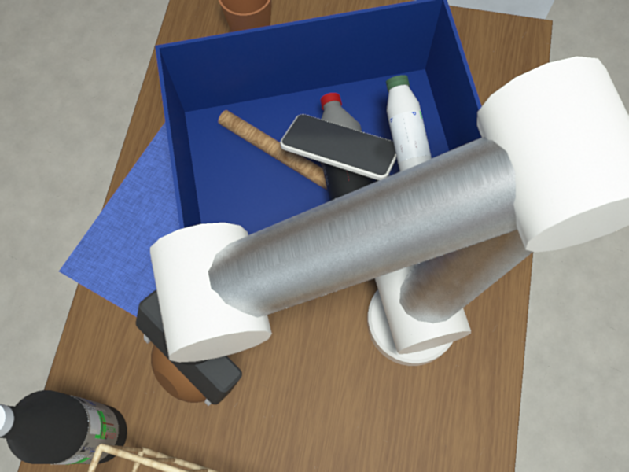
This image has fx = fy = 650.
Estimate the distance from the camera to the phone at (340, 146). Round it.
87 centimeters
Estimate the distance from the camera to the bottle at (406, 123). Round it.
84 centimeters
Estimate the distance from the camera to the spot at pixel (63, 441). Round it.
67 centimeters
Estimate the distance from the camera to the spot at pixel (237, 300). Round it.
54 centimeters
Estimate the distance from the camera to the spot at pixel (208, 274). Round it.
55 centimeters
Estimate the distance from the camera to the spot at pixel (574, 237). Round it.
45 centimeters
